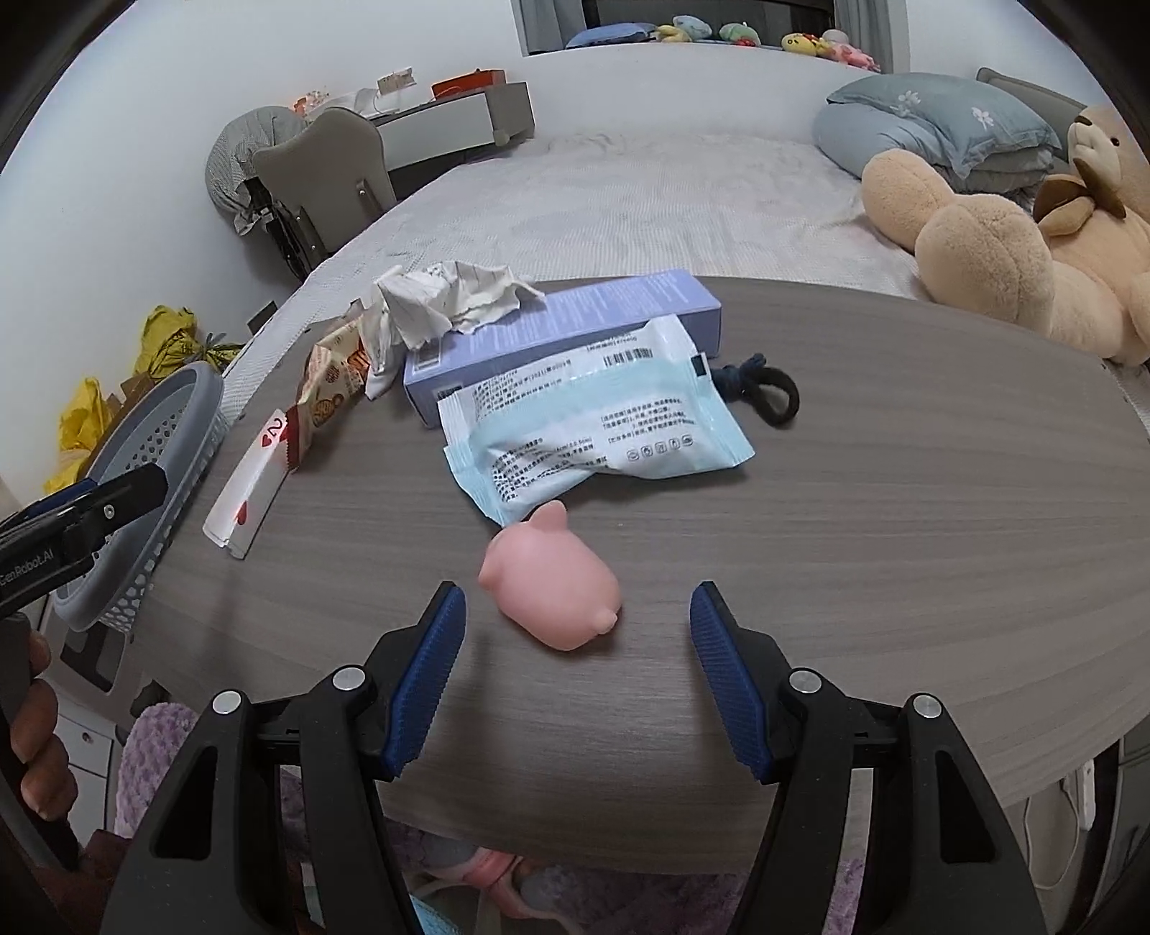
Would you say the pink pig toy is wider than 2 cm? Answer yes or no. -> Yes.
